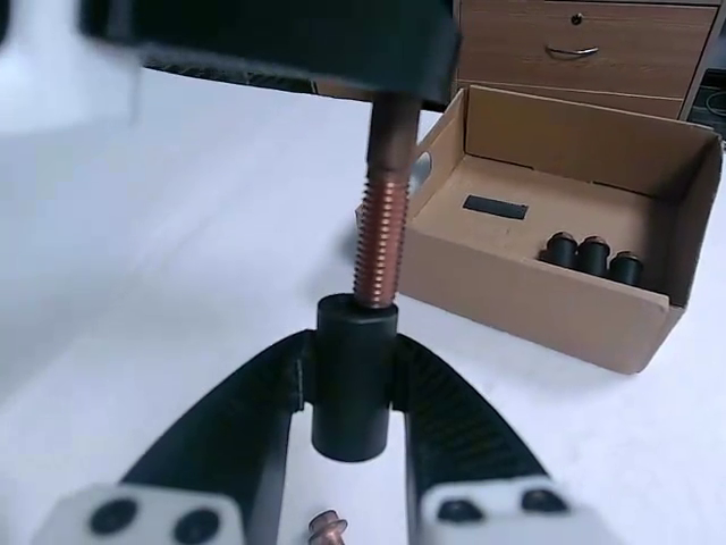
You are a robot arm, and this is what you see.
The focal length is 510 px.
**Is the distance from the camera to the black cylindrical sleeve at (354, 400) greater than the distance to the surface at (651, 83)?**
no

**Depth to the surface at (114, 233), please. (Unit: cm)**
45.2 cm

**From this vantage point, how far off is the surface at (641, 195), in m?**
0.416 m

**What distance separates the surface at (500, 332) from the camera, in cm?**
33.3 cm

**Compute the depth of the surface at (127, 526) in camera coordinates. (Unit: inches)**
2.8 in

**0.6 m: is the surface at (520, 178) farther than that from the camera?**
no

